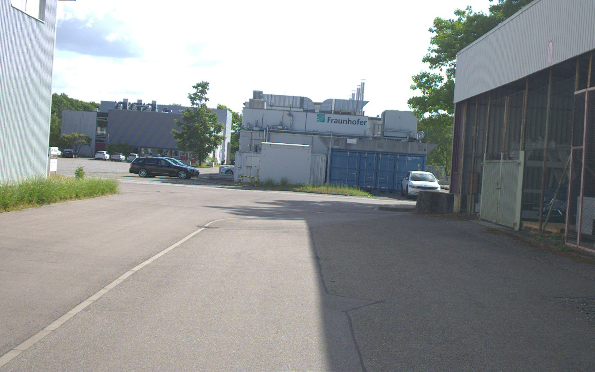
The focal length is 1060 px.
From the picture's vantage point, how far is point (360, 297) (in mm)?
12389

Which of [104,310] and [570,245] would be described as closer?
[104,310]

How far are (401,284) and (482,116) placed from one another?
79.6ft

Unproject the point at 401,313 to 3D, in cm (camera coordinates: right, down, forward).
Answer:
(112, 138, 1126)

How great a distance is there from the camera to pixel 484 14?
44036 mm

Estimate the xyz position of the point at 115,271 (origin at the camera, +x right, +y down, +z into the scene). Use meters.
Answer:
(-2.40, 1.18, 14.13)

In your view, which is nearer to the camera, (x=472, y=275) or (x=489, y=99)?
(x=472, y=275)

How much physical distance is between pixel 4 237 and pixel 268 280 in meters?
5.64

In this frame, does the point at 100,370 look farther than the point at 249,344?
No

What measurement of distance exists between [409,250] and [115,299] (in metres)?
9.54

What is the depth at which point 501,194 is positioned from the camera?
31048 mm

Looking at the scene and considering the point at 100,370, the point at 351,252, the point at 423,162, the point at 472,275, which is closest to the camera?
the point at 100,370

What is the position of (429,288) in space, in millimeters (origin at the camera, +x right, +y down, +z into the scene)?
(1733, 1363, 13682)

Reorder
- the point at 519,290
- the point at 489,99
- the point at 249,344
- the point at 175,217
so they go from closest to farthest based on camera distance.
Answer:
1. the point at 249,344
2. the point at 519,290
3. the point at 175,217
4. the point at 489,99

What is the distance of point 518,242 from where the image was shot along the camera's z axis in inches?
926

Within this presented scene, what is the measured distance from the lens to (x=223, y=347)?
349 inches

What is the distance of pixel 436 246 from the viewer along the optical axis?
69.8ft

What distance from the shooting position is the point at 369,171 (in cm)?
6607

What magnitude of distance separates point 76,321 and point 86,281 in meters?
2.81

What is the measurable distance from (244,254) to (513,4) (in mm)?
33004

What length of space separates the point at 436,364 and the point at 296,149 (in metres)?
57.1

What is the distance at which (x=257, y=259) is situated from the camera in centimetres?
1682

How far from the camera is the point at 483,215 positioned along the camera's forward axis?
3559 centimetres
